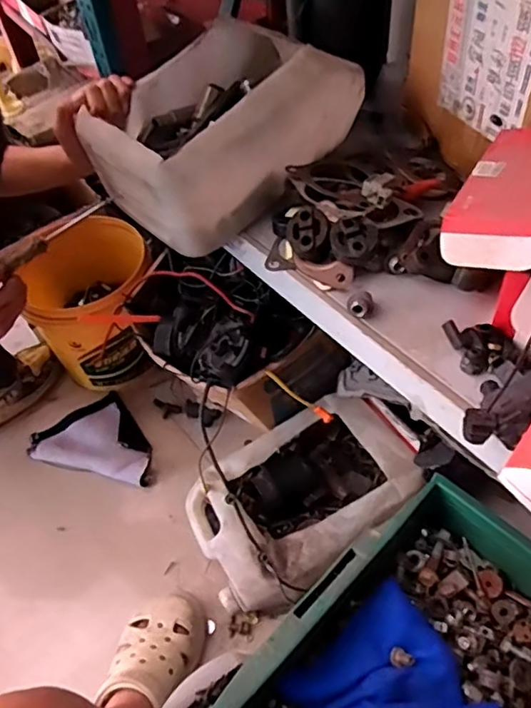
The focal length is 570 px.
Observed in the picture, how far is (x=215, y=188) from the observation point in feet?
2.16

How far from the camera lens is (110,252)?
1223mm

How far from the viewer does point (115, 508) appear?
1.01 m

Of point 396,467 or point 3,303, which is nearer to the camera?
point 3,303

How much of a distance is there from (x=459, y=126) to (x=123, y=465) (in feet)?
2.54

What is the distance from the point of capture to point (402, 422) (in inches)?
33.47

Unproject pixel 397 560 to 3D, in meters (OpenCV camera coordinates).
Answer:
(0.153, 0.240, 0.659)

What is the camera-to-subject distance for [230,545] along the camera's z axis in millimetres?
845

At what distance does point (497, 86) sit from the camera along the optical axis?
2.028 feet

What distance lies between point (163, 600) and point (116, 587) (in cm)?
19.4

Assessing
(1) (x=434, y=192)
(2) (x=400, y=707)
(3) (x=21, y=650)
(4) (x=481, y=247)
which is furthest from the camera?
(3) (x=21, y=650)

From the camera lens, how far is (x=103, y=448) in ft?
3.47

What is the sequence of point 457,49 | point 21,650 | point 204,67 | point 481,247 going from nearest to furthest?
point 481,247
point 457,49
point 204,67
point 21,650

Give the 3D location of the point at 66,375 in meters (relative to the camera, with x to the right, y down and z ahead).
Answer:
(-0.403, 0.043, 1.152)

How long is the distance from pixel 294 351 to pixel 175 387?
38.4 centimetres

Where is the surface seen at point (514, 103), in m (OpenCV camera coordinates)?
(0.268, -0.271, 0.613)

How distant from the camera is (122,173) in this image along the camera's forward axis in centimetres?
70.6

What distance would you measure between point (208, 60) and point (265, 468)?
2.029 feet

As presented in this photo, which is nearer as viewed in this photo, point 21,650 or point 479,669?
point 479,669

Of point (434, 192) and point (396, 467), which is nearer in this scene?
point (434, 192)

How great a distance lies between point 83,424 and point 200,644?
470 mm

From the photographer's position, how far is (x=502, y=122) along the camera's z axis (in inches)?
25.12

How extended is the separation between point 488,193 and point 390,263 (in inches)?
5.68
